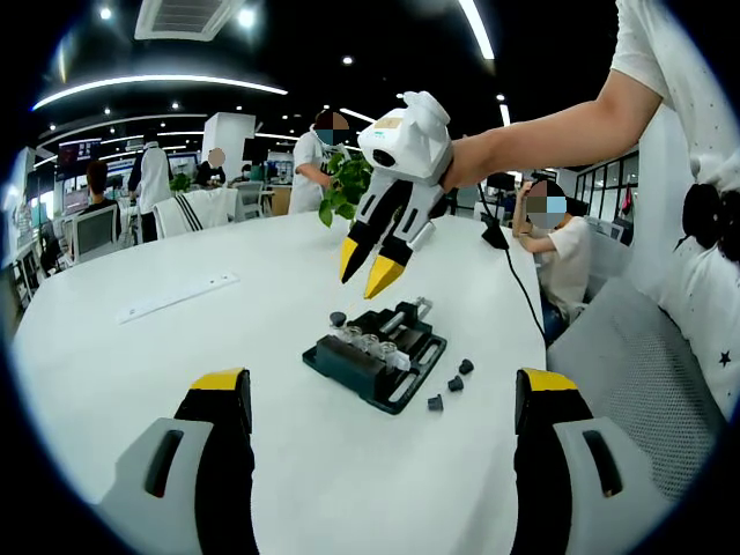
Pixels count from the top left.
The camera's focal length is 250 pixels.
Prompt: Which is closer: point column 451, row 264, point column 215, row 164?
Response: Point column 451, row 264

Prompt: Is point column 261, row 86 nearer the camera than point column 264, row 275, or is it the reverse?
Response: Point column 264, row 275

Prompt: Which is farther out, point column 339, row 260 or point column 245, row 153?
Response: Point column 245, row 153

Prompt: How far off is point column 537, row 359 from whoever took this picture in inches?
Response: 11.7 inches

